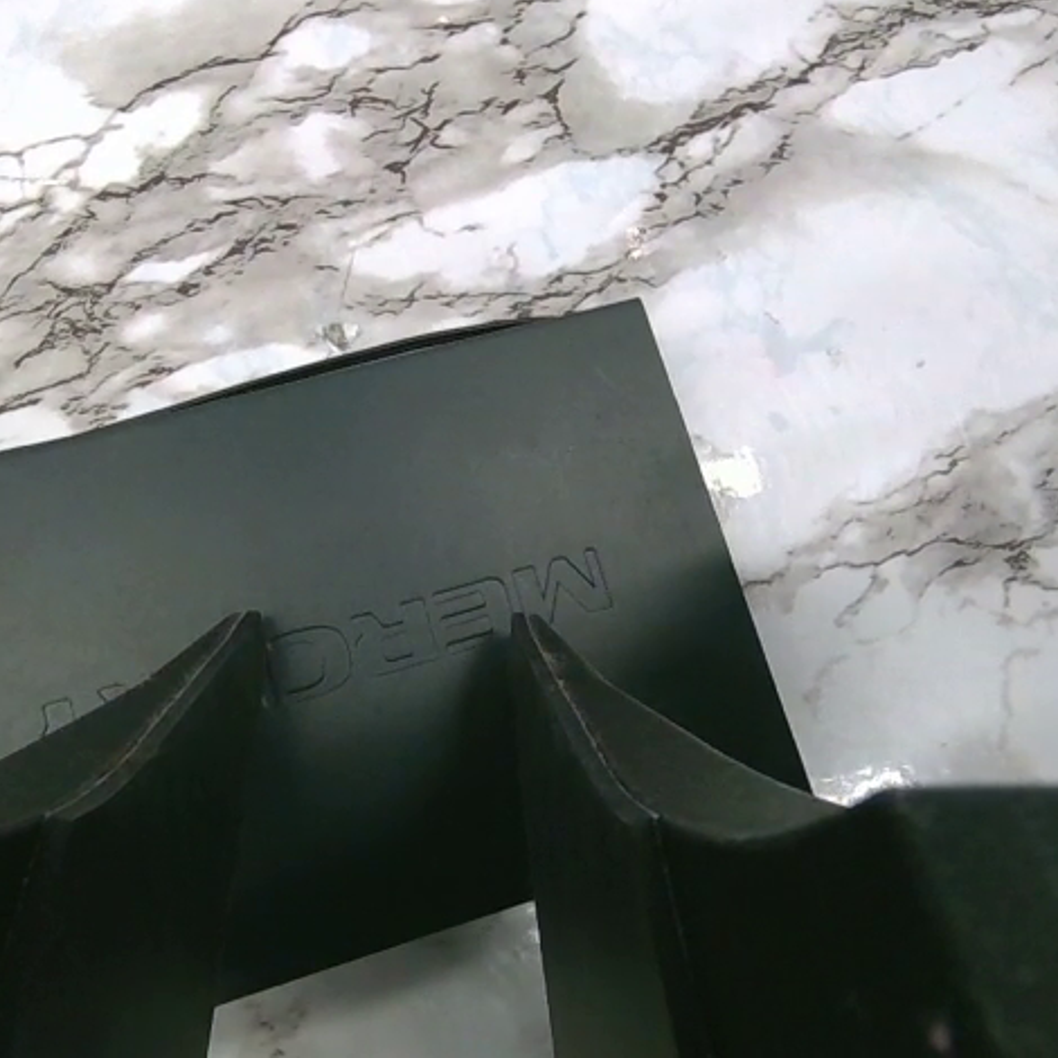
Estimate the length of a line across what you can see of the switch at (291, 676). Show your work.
Physical span ≈ 9.3 cm
Edges: (214, 399), (361, 923)
Apparent span = √((361 - 214)² + (923 - 399)²) = 544 px
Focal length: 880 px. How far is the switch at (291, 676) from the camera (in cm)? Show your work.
Depth = focal length · physical span / apparent span = 880 · 9.3 / 544 = 15.0 cm
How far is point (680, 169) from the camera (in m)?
0.205
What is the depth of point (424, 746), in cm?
15.1
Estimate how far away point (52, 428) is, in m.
0.181
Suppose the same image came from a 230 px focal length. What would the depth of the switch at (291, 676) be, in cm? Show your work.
Depth = focal length · physical span / apparent span = 230 · 9.3 / 544 = 3.9 cm
